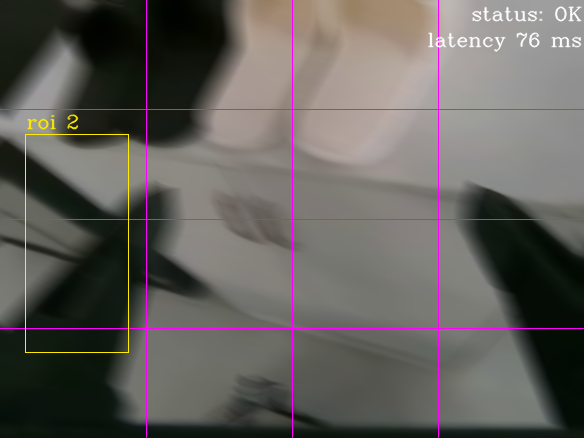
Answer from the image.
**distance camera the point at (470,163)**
Relative to the camera, the point at (470,163) sits at a depth of 35.1 cm.

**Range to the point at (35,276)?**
The point at (35,276) appears at a camera distance of 142.0 cm.

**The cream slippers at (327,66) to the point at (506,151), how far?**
In the real scene, the cream slippers at (327,66) and the point at (506,151) are separated by 18.9 cm, point to point.

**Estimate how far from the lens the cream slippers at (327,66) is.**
The distance between the lens and the cream slippers at (327,66) is 40.2 cm.

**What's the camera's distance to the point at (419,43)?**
The point at (419,43) lies at roughly 38.7 cm from the camera.

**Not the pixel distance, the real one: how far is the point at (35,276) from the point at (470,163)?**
Going straight from the point at (35,276) to the point at (470,163) covers 153.8 cm.

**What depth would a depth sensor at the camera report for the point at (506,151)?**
The point at (506,151) appears at a camera distance of 35.0 cm.

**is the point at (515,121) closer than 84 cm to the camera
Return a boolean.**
true

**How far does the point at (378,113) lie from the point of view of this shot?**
Along the camera's viewing axis, the point at (378,113) is 36.5 cm out.

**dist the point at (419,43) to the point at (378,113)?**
A string stretched from the point at (419,43) to the point at (378,113) would measure 9.1 cm.

